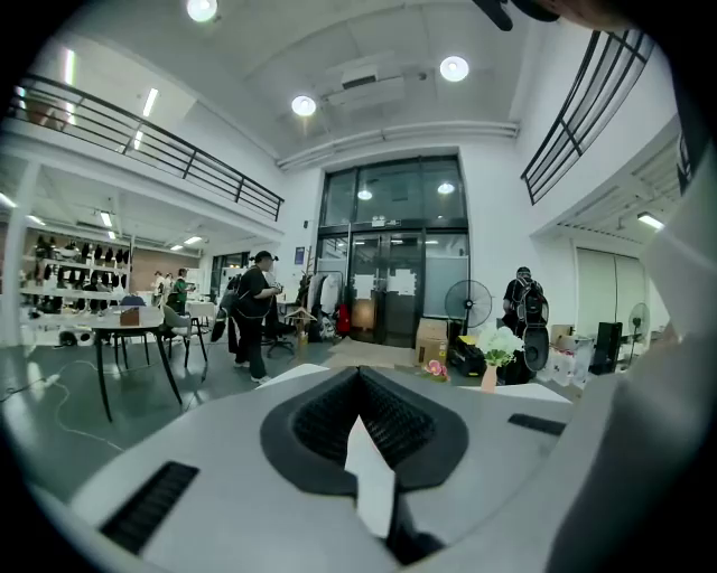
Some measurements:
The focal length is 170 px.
Prompt: Locate a standing fan and estimate the distance from the camera (meters).
Response: <467, 304>, 2.70 m

Prompt: From where this photo was taken, how far away is the point at <268, 144>?
Response: roughly 3.97 m

Prompt: Estimate, in the real 3D scene, the distance from the point at <318, 148> to the point at <298, 234>.
Response: roughly 2.55 m

